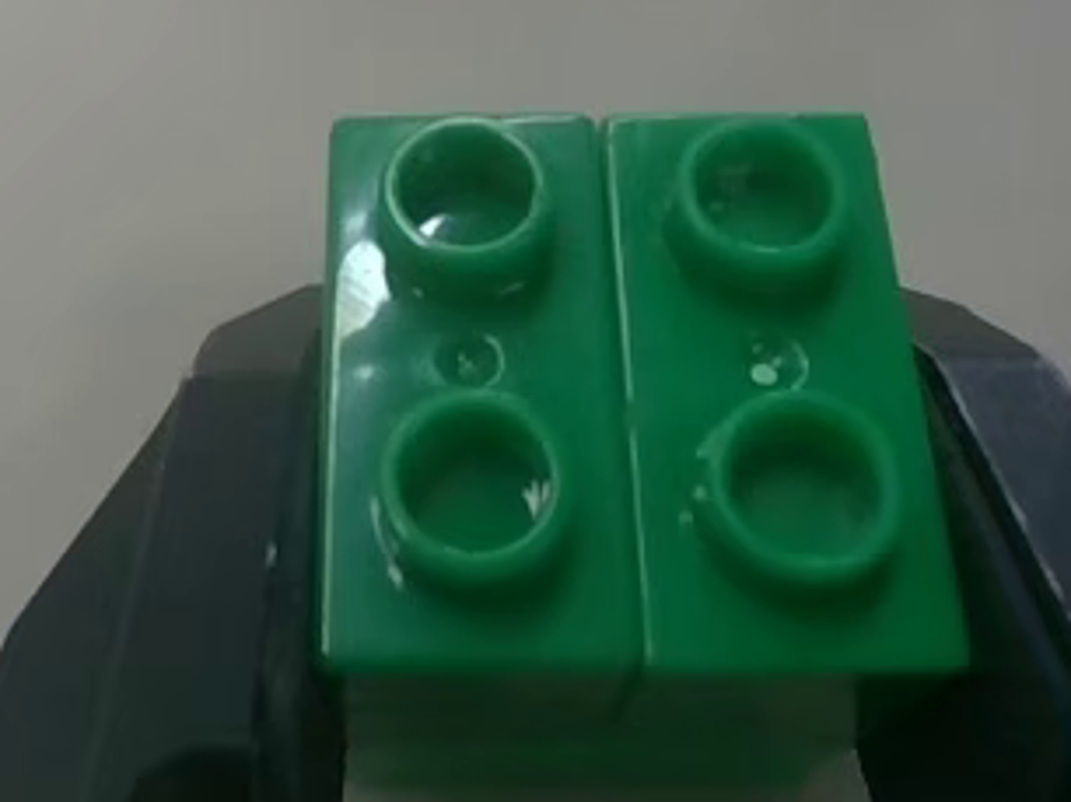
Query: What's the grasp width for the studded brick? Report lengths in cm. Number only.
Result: 3.2
